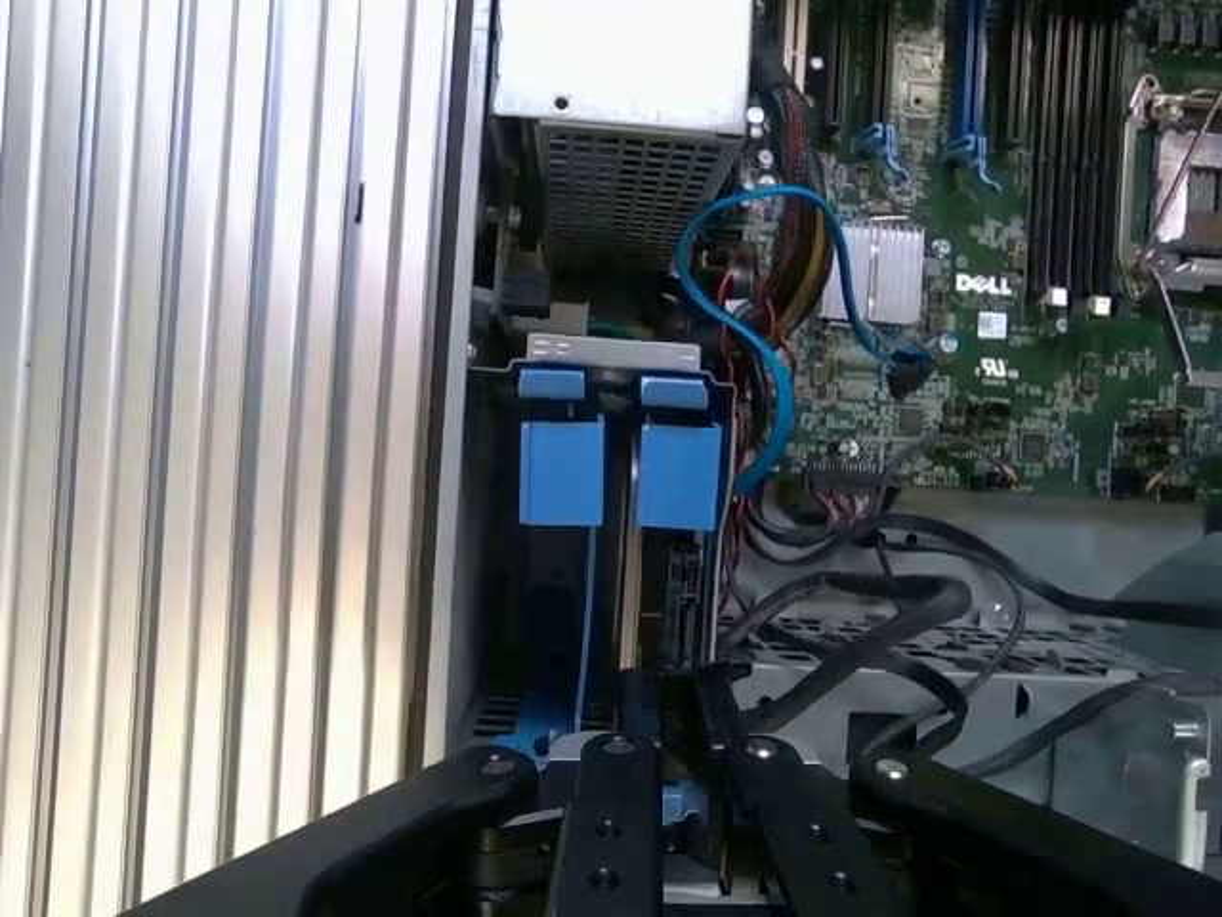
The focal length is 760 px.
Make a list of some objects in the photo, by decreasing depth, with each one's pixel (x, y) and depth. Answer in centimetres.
green circuit board: [1096, 405], 34.0 cm
black memory slot: [1014, 48], 33.0 cm
silver heat sink: [886, 256], 32.6 cm
black memory slot: [835, 42], 32.5 cm
black memory slot: [883, 79], 32.4 cm
corrugated metal panel: [218, 218], 32.4 cm
black cable: [949, 698], 22.9 cm
black cable: [1186, 684], 22.2 cm
blue plastic latch: [678, 486], 19.1 cm
blue plastic latch: [562, 480], 18.9 cm
blue plastic latch: [669, 392], 18.8 cm
blue plastic latch: [556, 384], 18.5 cm

